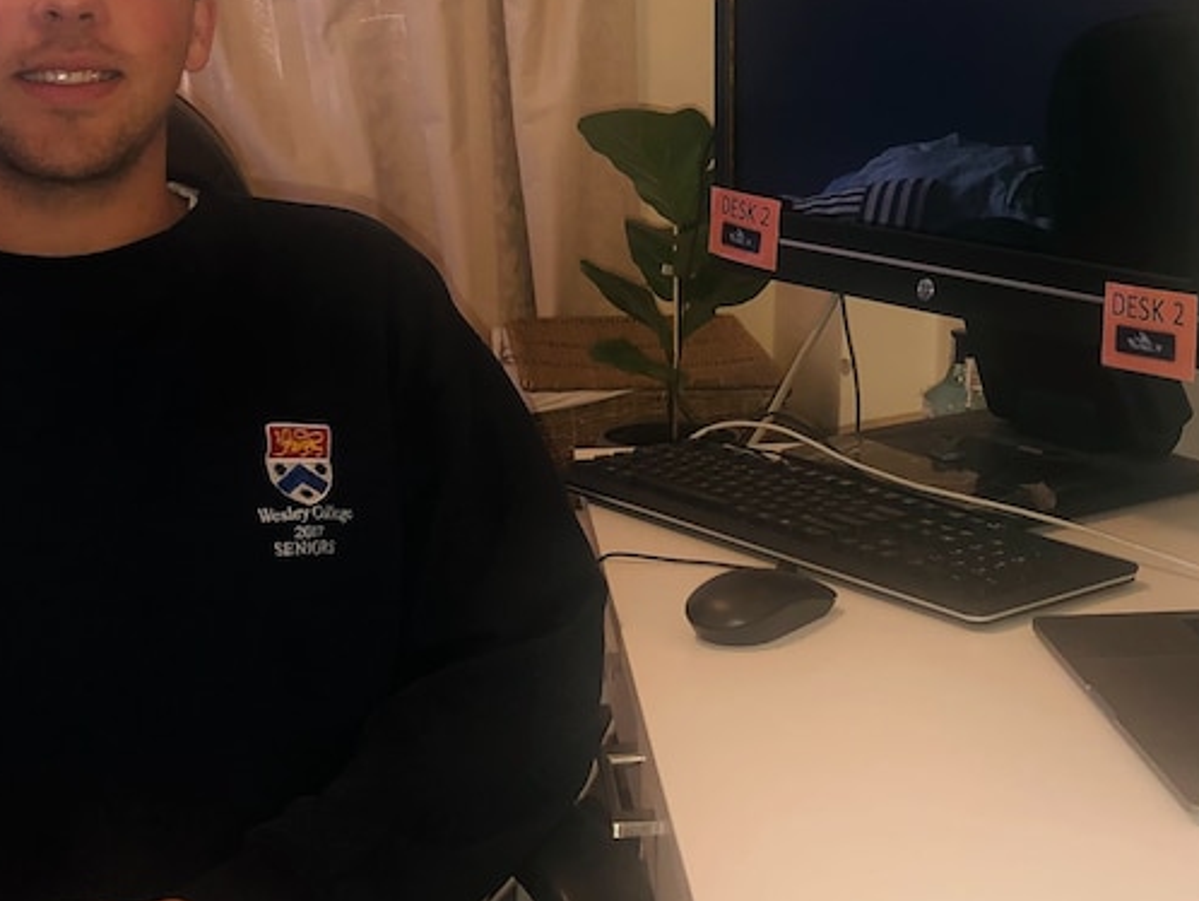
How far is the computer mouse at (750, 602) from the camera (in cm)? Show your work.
Opposite edges: (684, 607), (834, 607)
True size ≈ 10.3 cm
Size in pixels = 834 − 684 = 150 px
Focal length ≈ 1690 px
Distance from the camera = focal length × true size / size in pixels = 1690 × 10.3 / 150 = 116.0 cm
